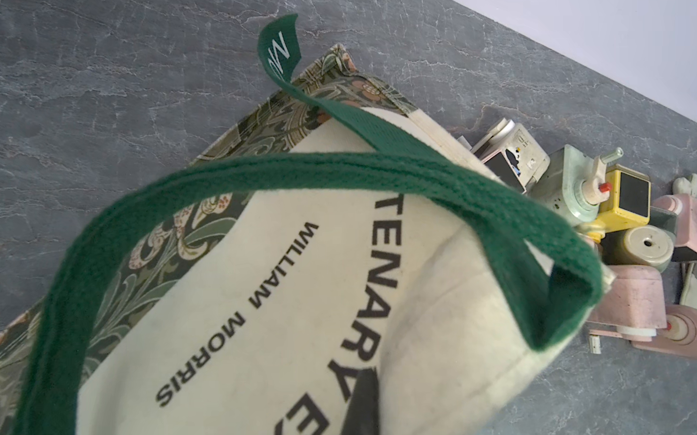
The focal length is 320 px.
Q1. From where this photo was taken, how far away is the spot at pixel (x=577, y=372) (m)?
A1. ~0.38m

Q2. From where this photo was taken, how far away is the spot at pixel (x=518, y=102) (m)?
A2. ~0.42m

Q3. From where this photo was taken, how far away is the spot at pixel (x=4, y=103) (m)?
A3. ~0.28m

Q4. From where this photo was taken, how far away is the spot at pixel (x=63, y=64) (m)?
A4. ~0.30m

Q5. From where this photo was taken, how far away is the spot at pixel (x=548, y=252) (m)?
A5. ~0.08m

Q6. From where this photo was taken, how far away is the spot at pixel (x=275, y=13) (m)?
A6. ~0.35m

